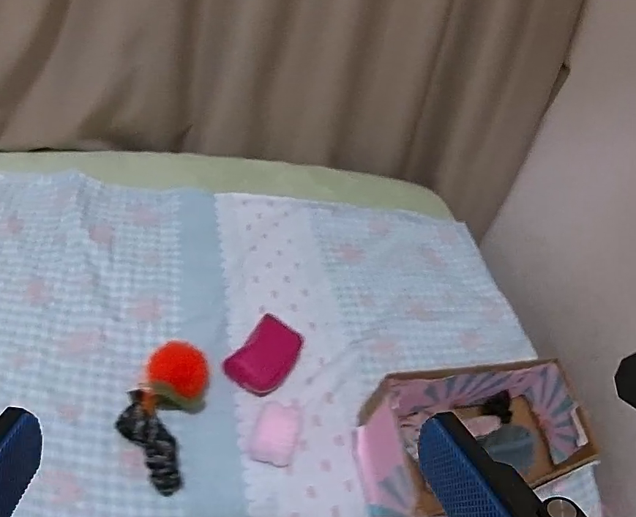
front-most of the point at (x=498, y=262), the point at (x=70, y=486): the point at (x=70, y=486)
the point at (x=282, y=22) camera range: 78.4 centimeters
shallower of the point at (x=121, y=259) and the point at (x=225, y=187): the point at (x=121, y=259)
nearest pick (the point at (x=602, y=187), the point at (x=134, y=405)): the point at (x=134, y=405)
estimated 3D distance, the point at (x=498, y=262) to the point at (x=225, y=187): 69.8 centimeters
the point at (x=602, y=187) to the point at (x=282, y=22) dist: 72.5 centimeters
real distance the point at (x=134, y=405) to the point at (x=121, y=259): 27.5 centimeters
